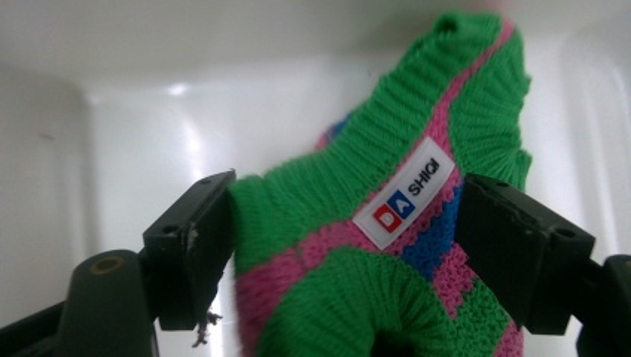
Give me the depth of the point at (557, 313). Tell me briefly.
Its depth is about 7 cm.

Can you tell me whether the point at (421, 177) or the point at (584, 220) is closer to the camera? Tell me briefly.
Closer: the point at (421, 177)

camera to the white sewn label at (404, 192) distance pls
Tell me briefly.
Close to 9 cm.

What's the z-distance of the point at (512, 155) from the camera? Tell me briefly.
It's about 10 cm away.

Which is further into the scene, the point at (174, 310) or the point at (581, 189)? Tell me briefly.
The point at (581, 189).

